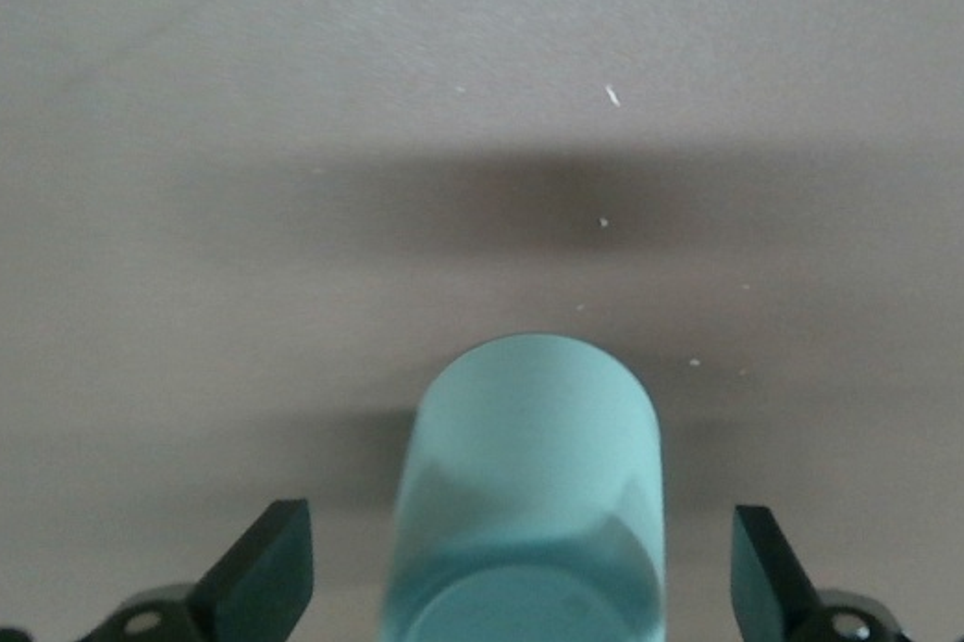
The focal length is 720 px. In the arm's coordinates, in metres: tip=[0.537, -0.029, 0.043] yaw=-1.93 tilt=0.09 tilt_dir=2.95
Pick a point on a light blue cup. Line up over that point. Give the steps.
Light blue cup: at (528, 572)
Where the gripper would land: (529, 522)
Error right in the image ≈ 0.002 m
Error up in the image ≈ 0.009 m (measured parallel to the ground, though from here the point appears below the landing spot)
Image right, in the arm's axes = (cos(yaw), sin(yaw)) = (cos(-1.93), sin(-1.93)) = (-0.352, -0.936)
Image up, in the arm's axes = (-sin(yaw), cos(yaw)) = (0.936, -0.352)
Move = error right × image right + error up × image up = 0.002 × (-0.352, -0.936) + 0.009 × (0.936, -0.352) = (0.008, -0.005) m
Goal = tip + move = (0.537, -0.029) + (0.008, -0.005) = (0.545, -0.034) m
Distance to move = √(0.008² + (-0.005)²) = 0.009 m
Lined up before the move (within 0.02 m)? 0.009 < 0.02, so yes
